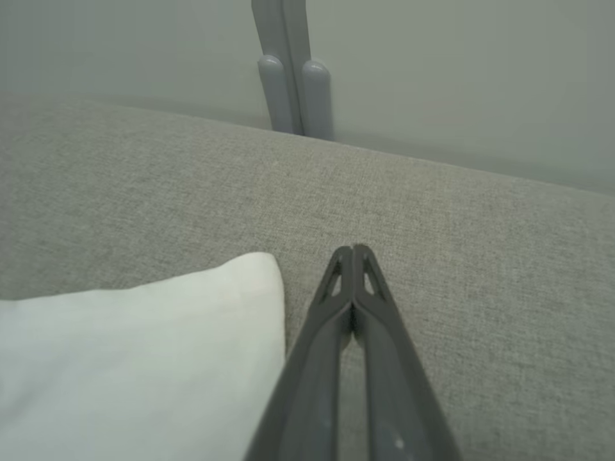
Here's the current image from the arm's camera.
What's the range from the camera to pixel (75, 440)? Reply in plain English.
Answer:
I'd estimate 11.7cm.
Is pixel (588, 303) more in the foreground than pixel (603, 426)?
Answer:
Nope
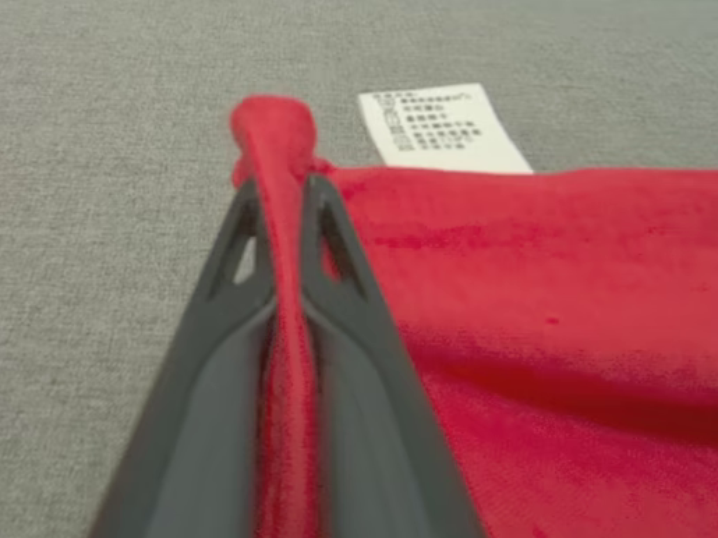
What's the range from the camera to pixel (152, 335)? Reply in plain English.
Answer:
I'd estimate 17.2cm.
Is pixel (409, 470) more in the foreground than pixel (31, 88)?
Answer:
Yep
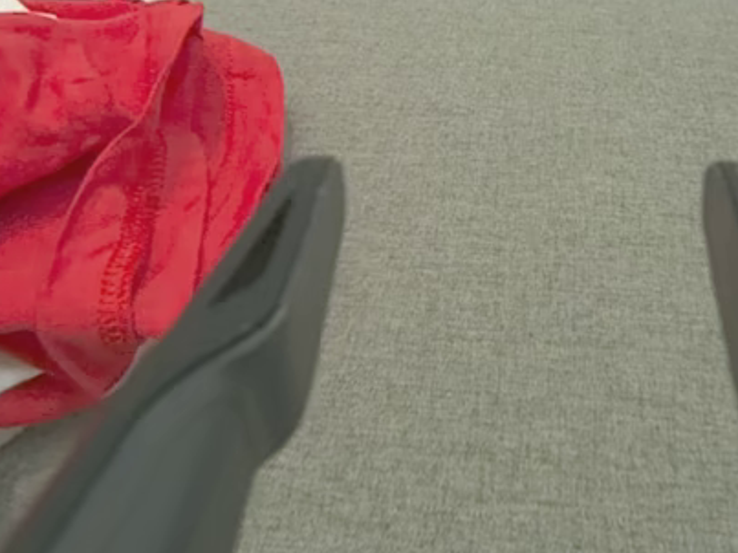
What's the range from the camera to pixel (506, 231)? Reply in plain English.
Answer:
I'd estimate 26.4cm.
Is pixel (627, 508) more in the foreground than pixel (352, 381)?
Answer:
Yep
